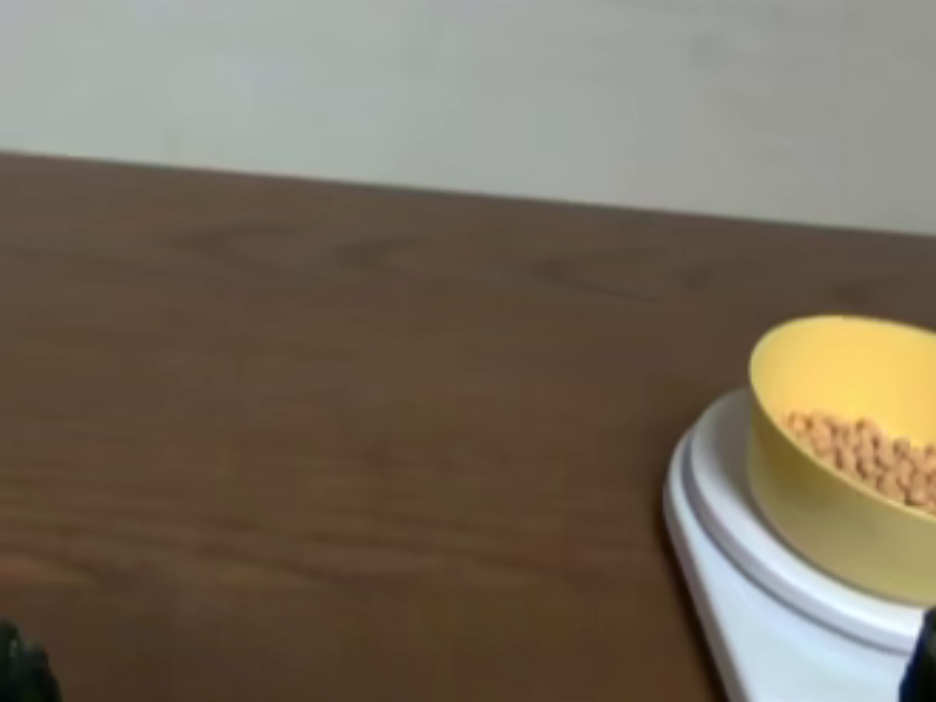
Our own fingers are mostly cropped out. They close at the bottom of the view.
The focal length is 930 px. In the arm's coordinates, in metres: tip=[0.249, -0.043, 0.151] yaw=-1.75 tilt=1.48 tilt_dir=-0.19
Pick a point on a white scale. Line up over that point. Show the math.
White scale: at (809, 638)
Going straight down, the gripper lands: below the image
Offset right in the image ≈ 0.129 m
Offset up in the image ≈ 0.142 m
Image right, in the arm's axes = (cos(yaw), sin(yaw)) = (cos(-1.75), sin(-1.75)) = (-0.178, -0.984)
Image up, in the arm's axes = (-sin(yaw), cos(yaw)) = (0.984, -0.178)
Move = offset right × image right + offset up × image up = 0.129 × (-0.178, -0.984) + 0.142 × (0.984, -0.178) = (0.117, -0.152) m
Goal = tip + move = (0.249, -0.043) + (0.117, -0.152) = (0.366, -0.195) m
Length of the move = √(0.117² + (-0.152)²) = 0.192 m
Lined up already (within 0.02 m)? 0.192 ≥ 0.02, so no
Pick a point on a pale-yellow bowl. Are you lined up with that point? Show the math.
Pale-yellow bowl: at (871, 368)
Going straight down, the gripper lands: below the image
Offset right in the image ≈ 0.170 m
Offset up in the image ≈ 0.245 m
Image right, in the arm's axes = (cos(yaw), sin(yaw)) = (cos(-1.75), sin(-1.75)) = (-0.178, -0.984)
Image up, in the arm's axes = (-sin(yaw), cos(yaw)) = (0.984, -0.178)
Move = offset right × image right + offset up × image up = 0.170 × (-0.178, -0.984) + 0.245 × (0.984, -0.178) = (0.211, -0.211) m
Goal = tip + move = (0.249, -0.043) + (0.211, -0.211) = (0.460, -0.254) m
Length of the move = √(0.211² + (-0.211)²) = 0.298 m
Lined up (within 0.02 m)? 0.298 ≥ 0.02, so no
